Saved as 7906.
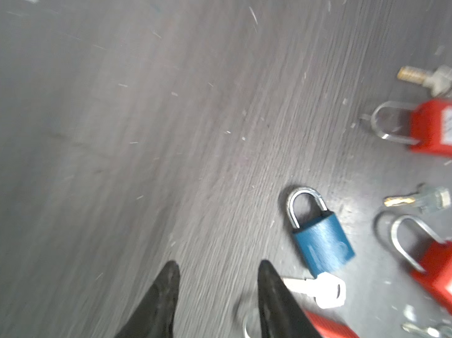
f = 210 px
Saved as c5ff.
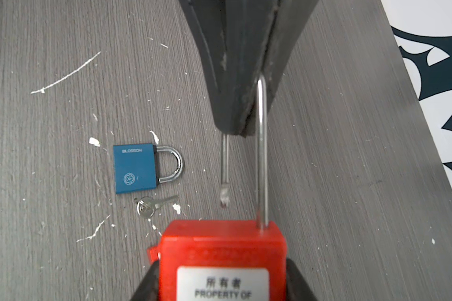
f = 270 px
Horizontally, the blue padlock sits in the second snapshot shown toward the left.
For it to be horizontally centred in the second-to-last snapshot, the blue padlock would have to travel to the left.
